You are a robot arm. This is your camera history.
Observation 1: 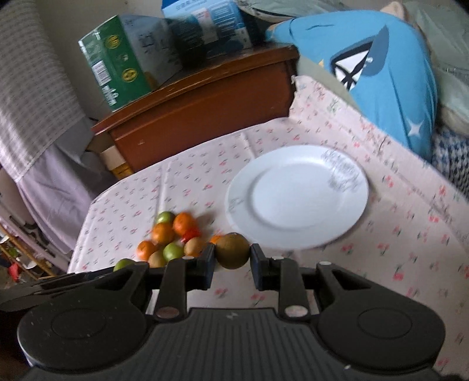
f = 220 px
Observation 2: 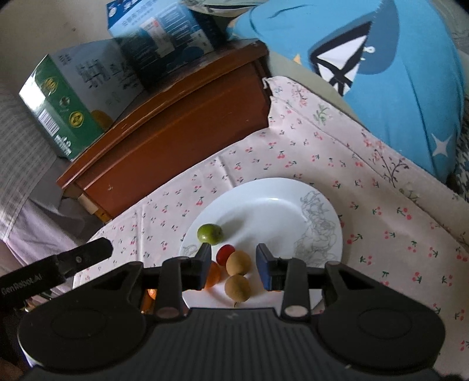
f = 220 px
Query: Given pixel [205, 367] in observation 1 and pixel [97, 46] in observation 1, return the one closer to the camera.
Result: pixel [205, 367] in observation 1
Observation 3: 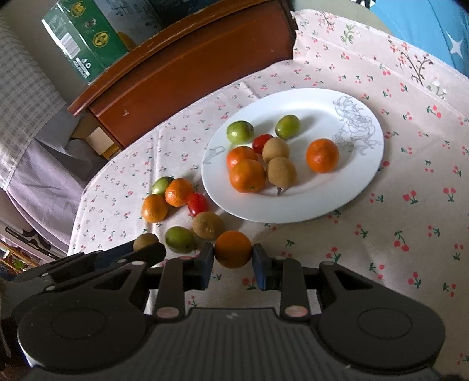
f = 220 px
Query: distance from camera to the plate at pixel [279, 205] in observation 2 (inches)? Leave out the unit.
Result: 10.9
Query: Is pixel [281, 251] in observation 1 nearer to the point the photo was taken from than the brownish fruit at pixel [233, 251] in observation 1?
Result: No.
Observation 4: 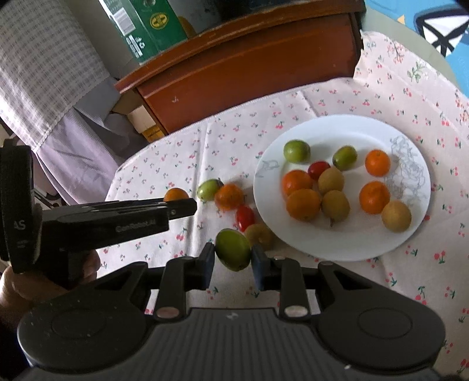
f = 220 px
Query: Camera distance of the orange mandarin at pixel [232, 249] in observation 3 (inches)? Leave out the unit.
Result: 5.2
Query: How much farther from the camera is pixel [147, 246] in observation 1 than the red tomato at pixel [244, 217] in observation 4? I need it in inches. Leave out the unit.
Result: 2.7
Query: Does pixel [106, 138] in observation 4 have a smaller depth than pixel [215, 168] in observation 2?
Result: No.
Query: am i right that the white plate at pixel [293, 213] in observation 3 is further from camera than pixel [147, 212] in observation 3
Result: No.
